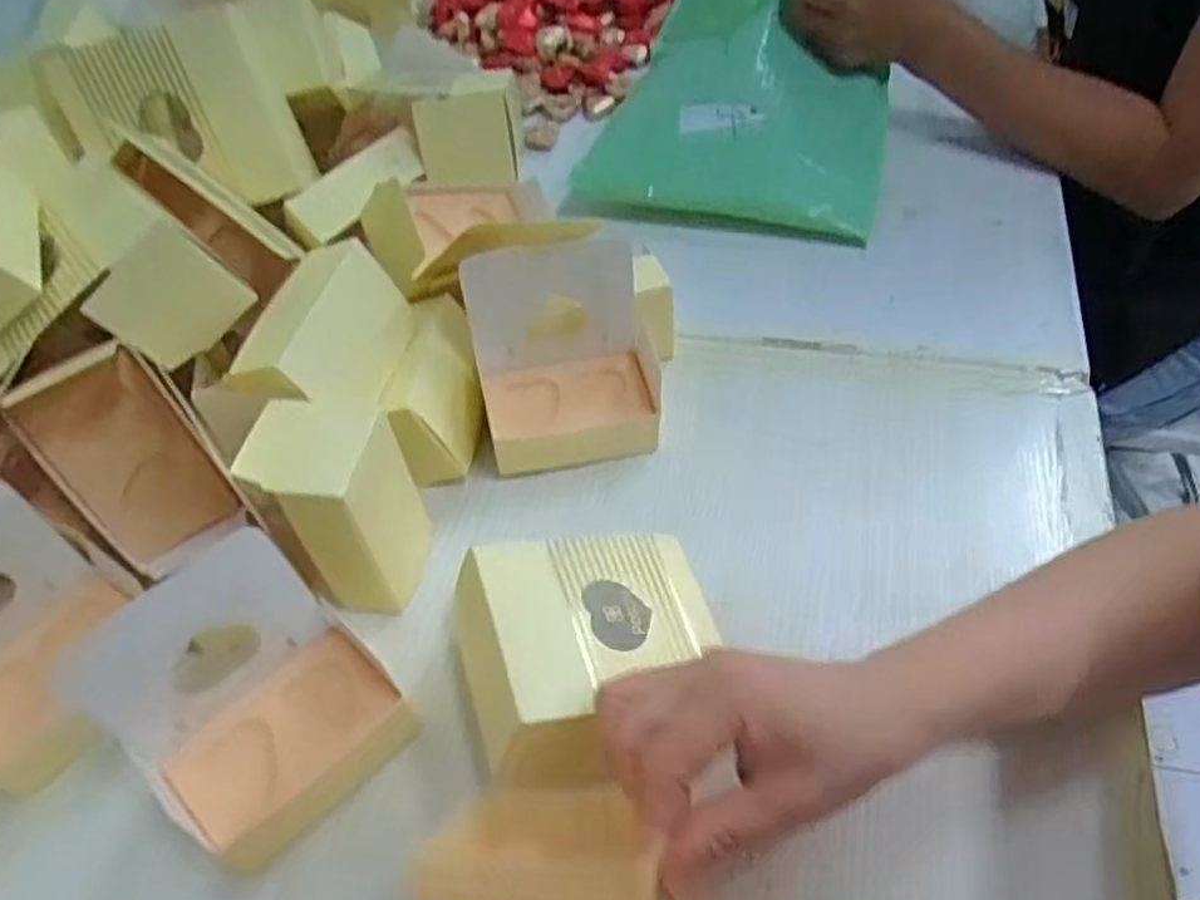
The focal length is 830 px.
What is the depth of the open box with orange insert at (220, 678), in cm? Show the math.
Opposite edges: (153, 585), (336, 807)
Actual span ≈ 12.6 cm
Span in pixels = √((336 − 153)² + (807 − 585)²) = 288 px
Depth = focal length × actual span ÷ span in pixels = 830 × 12.6 ÷ 288 = 36.3 cm
